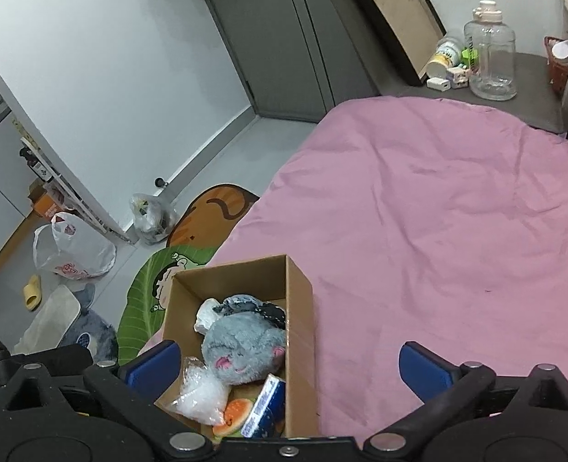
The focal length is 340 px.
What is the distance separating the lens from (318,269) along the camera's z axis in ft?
1.489

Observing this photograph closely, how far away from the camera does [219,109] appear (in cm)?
155.6

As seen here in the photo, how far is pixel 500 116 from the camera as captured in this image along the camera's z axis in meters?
0.507

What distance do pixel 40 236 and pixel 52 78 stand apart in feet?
2.023

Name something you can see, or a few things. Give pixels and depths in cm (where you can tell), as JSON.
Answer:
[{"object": "grey plush toy", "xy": [240, 352], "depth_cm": 34.7}, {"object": "open cardboard box", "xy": [301, 316], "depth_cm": 34.9}, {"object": "pink bed sheet", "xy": [462, 234], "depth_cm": 40.9}, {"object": "blue-white packet", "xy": [264, 405], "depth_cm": 30.5}, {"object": "burger-shaped squishy", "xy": [235, 414], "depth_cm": 32.6}, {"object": "clear plastic bag", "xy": [201, 394]}]

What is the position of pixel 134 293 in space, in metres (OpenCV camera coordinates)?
(-0.559, 0.225, 1.176)

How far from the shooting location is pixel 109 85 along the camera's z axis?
1.098m

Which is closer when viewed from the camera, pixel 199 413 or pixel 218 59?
pixel 199 413

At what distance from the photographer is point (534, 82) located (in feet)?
2.033

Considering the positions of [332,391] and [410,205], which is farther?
[410,205]

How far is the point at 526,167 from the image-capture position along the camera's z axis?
0.433m

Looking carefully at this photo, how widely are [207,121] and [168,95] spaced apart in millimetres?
250

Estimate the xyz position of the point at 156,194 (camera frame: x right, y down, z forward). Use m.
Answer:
(-0.553, -0.164, 1.414)

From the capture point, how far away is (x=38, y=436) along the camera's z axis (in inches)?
1.73

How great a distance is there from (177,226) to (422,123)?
1.050 metres

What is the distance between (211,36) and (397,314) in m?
1.489

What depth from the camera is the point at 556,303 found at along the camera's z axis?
298mm

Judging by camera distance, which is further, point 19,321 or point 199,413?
point 19,321
